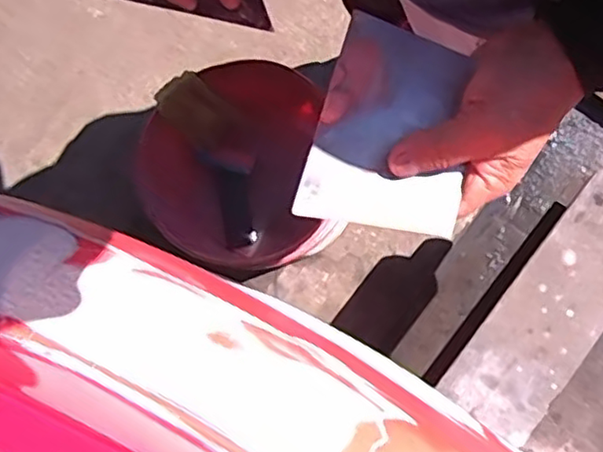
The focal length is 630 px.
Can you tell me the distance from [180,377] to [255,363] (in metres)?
0.034

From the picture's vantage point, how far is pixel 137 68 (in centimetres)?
135.8

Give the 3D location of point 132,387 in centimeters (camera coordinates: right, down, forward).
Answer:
(-7.1, 6.9, 30.1)

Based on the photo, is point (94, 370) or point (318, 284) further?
point (318, 284)

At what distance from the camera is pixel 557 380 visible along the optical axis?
2.618 feet

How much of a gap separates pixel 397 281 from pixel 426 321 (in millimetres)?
137

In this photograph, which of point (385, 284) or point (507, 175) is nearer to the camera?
point (507, 175)

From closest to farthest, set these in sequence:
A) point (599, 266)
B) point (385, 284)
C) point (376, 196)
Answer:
point (376, 196) < point (599, 266) < point (385, 284)

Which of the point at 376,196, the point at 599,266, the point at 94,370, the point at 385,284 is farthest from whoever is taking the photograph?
the point at 385,284

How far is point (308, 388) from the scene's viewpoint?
0.312 meters

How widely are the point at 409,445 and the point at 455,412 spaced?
175mm

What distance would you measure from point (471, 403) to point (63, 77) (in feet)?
3.522

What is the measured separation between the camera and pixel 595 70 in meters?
0.330

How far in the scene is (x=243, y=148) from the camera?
111.4 centimetres

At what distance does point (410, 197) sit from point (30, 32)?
1320 mm

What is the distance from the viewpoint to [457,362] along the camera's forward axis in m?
0.814

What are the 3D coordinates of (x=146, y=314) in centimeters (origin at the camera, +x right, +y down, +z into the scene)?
(-7.0, 3.9, 31.9)

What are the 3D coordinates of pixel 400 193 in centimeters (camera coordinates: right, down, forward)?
(5.7, -1.9, 34.9)

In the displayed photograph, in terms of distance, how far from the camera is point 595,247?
2.608ft

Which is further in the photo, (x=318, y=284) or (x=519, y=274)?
(x=318, y=284)

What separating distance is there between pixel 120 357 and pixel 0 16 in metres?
1.362

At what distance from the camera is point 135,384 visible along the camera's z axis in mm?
302

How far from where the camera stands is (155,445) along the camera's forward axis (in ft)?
0.997
